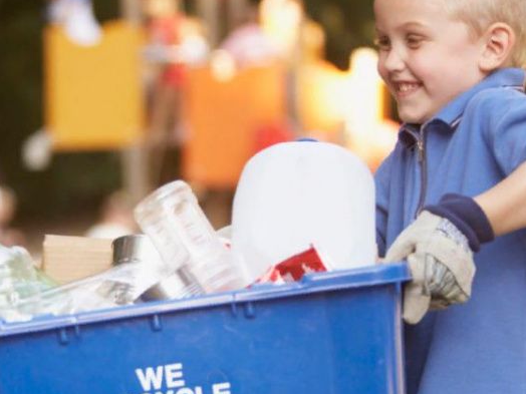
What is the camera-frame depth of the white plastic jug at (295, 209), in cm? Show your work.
Edges: (231, 210), (376, 209)
Physical size parallel to the image plane: about 22.9 cm
Apparent size = sqrt((376 - 231)^2 + (210 - 209)^2) = 145 px
Focal length: about 1490 px
Distance = focal length * physical size / apparent size = 1490 * 22.9 / 145 = 235.3 cm
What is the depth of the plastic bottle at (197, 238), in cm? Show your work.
Edges: (154, 190), (224, 292)
Physical size parallel to the image plane: about 19.2 cm
Apparent size = sqrt((224 - 154)^2 + (292 - 190)^2) = 124 px
Distance = focal length * physical size / apparent size = 1490 * 19.2 / 124 = 230.7 cm
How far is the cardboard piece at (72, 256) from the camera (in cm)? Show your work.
Edges: (42, 259), (112, 259)
Physical size parallel to the image plane: about 12.4 cm
Apparent size = 112 - 42 = 70 px
Distance = focal length * physical size / apparent size = 1490 * 12.4 / 70 = 263.9 cm
